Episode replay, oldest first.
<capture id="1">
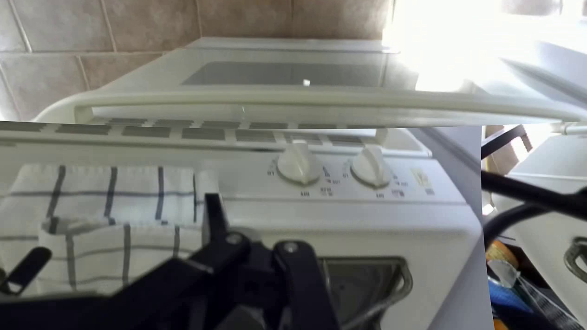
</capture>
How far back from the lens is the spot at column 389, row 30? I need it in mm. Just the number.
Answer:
854
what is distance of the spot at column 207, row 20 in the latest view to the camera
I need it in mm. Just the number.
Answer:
885
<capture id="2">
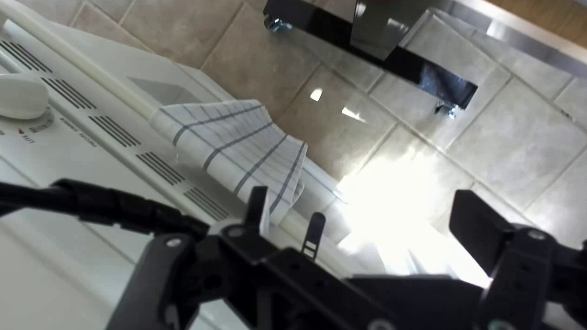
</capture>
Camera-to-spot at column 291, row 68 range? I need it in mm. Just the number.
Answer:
865
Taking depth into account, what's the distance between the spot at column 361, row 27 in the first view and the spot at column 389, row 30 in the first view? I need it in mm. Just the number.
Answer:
72
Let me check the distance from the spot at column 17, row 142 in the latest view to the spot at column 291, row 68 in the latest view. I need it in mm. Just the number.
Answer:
679
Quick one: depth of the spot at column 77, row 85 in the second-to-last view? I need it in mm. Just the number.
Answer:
1006
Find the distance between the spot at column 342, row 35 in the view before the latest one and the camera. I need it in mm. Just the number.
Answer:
867
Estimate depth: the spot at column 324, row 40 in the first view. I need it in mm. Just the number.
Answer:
854
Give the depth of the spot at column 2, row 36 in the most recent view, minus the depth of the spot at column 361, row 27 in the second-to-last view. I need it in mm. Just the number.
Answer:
-509
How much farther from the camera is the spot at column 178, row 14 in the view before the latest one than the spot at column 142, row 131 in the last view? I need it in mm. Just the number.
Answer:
501
